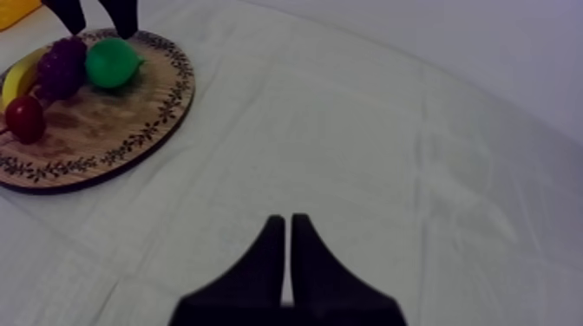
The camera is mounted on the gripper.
Measured in 3D, the distance from the point at (461, 176) to the point at (36, 125) is fifty-two centimetres.
Measured in 3D, the distance from the point at (320, 227) to the point at (445, 55) is forty-five centimetres.
Measured in 3D, the distance from the point at (539, 45) to the point at (219, 256) is sixty-six centimetres.
In this image, the depth of the point at (36, 125) is roughly twenty-eight centimetres.
The distance between the lens and the point at (320, 227) is thirty-two centimetres.
